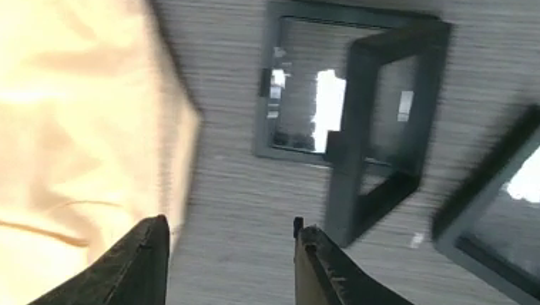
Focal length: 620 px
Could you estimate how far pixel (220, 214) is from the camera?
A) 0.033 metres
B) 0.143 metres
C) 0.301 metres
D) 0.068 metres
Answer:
C
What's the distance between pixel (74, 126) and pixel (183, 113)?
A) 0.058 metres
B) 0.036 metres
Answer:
A
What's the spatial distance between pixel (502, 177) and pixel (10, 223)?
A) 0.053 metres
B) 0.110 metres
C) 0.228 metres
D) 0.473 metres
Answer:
C
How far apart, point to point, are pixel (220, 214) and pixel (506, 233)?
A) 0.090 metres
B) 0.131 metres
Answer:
B
